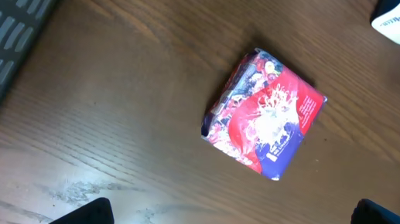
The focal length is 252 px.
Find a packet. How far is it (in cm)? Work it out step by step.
Location: (264, 111)
Opposite edges: (234, 158), (289, 69)
Apparent span = √((289 − 234)² + (158 − 69)²) = 105 px
True span ≈ 12.8 cm
Depth = focal length × true span ÷ apparent span = 252 × 12.8 ÷ 105 = 30.7 cm
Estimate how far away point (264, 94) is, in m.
0.298
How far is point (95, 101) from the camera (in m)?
0.296
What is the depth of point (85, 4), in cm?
28.2
